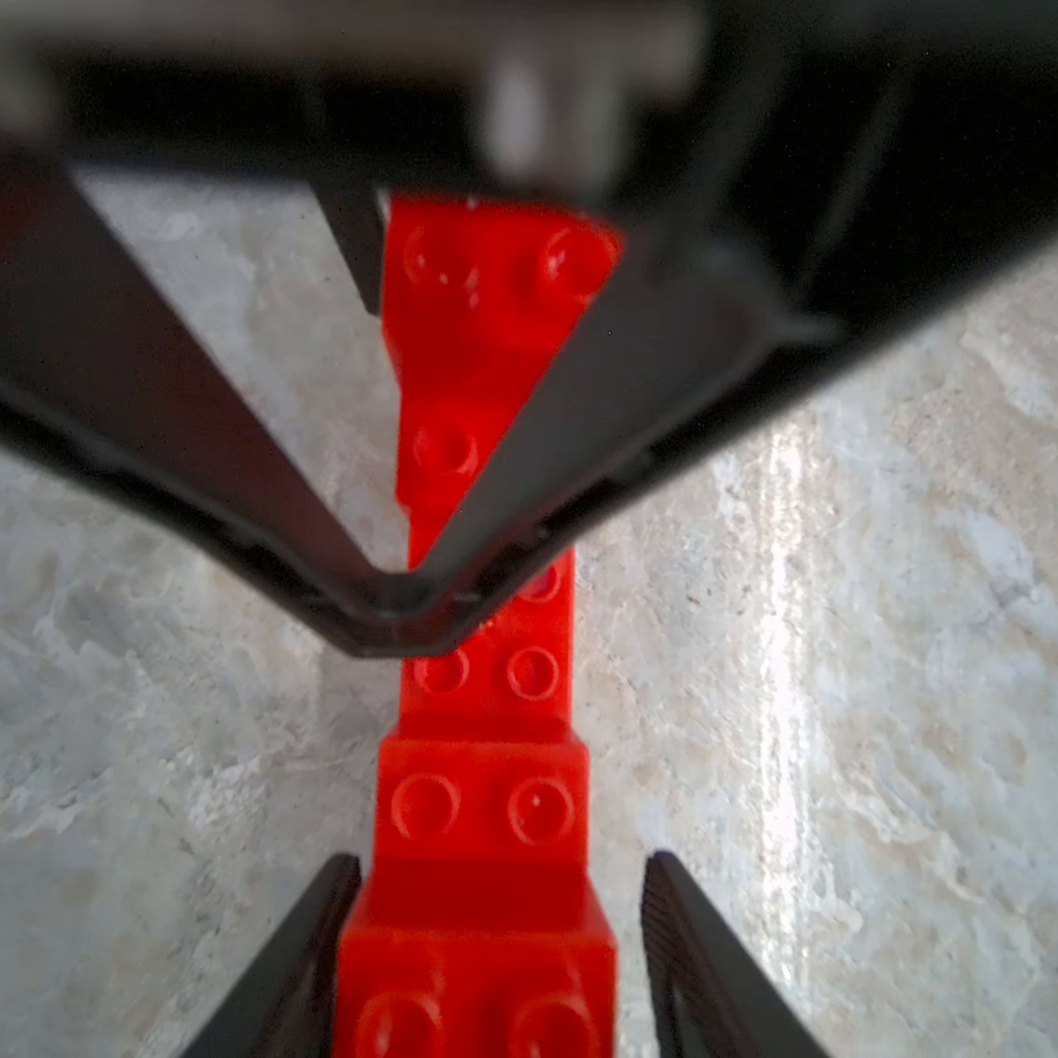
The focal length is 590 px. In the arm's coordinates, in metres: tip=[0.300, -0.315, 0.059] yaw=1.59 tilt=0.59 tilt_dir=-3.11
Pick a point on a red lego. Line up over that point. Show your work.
Red lego: at (480, 823)
Going straight down, the gripper lands at: (505, 873)
Error right in the image ≈ -0.004 m
Error up in the image ≈ 0.013 m
Image right, in the arm's axes = (cos(yaw), sin(yaw)) = (cos(1.59), sin(1.59)) = (-0.019, 1.000)
Image up, in the arm's axes = (-sin(yaw), cos(yaw)) = (-1.000, -0.019)
Move = error right × image right + error up × image up = -0.004 × (-0.019, 1.000) + 0.013 × (-1.000, -0.019) = (-0.013, -0.004) m
Goal = tip + move = (0.300, -0.315) + (-0.013, -0.004) = (0.287, -0.319) m
Length of the move = √((-0.013)² + (-0.004)²) = 0.014 m
Lined up before moving (within 0.02 m)? 0.014 < 0.02, so yes
